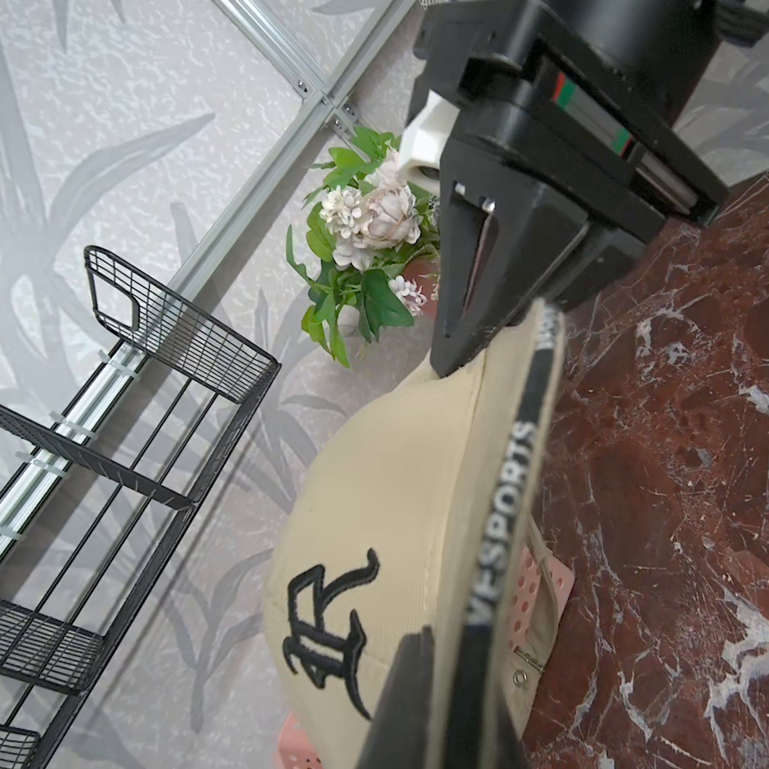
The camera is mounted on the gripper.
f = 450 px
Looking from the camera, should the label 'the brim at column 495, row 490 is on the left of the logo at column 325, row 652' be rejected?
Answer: yes
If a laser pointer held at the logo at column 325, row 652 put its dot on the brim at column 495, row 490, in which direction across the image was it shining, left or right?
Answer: right
